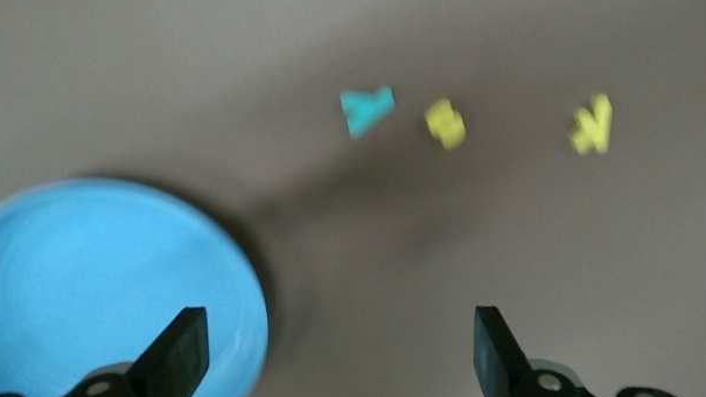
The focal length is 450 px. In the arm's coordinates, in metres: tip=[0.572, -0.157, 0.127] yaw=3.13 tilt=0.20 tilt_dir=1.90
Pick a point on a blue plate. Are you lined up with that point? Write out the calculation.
Blue plate: pixel (102, 259)
Going straight down, the gripper lands at: (340, 180)
Offset right in the picture ~ -0.157 m
Offset up in the picture ~ -0.045 m
Picture right, in the arm's axes = (cos(yaw), sin(yaw)) = (cos(3.13), sin(3.13)) = (-1.000, 0.012)
Picture up, in the arm's axes = (-sin(yaw), cos(yaw)) = (-0.012, -1.000)
Move = offset right * picture right + offset up * picture up = -0.157 * (-1.000, 0.012) + (-0.045) * (-0.012, -1.000) = (0.158, 0.043) m
New position = tip + move = (0.572, -0.157) + (0.158, 0.043) = (0.730, -0.114) m
Distance to move = sqrt(0.158**2 + 0.043**2) = 0.164 m
Lined up (within 0.02 m)? 0.164 >= 0.02, so no
